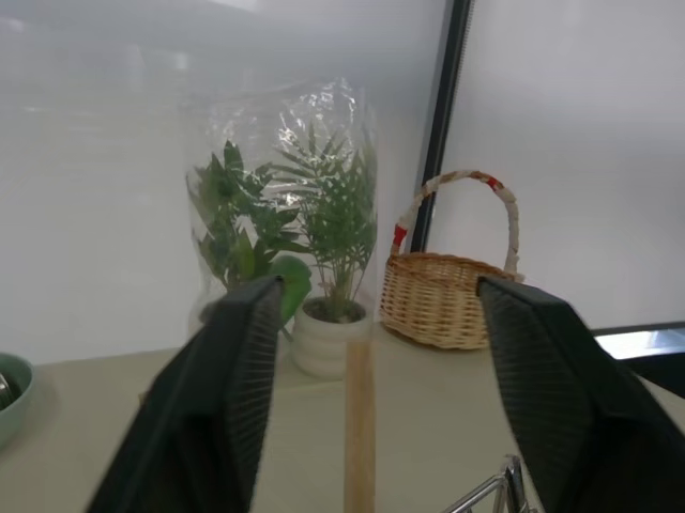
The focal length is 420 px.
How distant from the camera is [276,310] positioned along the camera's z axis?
0.311ft

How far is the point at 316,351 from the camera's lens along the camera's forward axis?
1.635 feet

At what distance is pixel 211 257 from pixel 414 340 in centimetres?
32.0

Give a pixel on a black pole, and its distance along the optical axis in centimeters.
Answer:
[438,119], 81.3 centimeters

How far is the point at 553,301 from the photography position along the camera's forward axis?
79 millimetres

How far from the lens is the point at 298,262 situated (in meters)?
0.505

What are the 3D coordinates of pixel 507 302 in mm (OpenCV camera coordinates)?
(34, 9, 87)

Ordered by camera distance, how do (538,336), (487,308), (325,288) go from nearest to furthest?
(538,336) → (487,308) → (325,288)

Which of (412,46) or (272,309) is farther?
(412,46)

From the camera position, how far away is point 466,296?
1.906ft

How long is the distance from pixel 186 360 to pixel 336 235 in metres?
0.429

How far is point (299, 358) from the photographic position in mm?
508

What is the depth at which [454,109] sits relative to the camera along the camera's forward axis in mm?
833

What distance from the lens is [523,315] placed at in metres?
0.078

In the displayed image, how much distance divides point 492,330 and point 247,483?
62 millimetres

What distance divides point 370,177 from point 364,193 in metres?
0.023

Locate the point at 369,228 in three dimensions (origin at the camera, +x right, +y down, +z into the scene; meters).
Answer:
(0.033, -0.036, 0.508)

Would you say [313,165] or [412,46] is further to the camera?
[412,46]
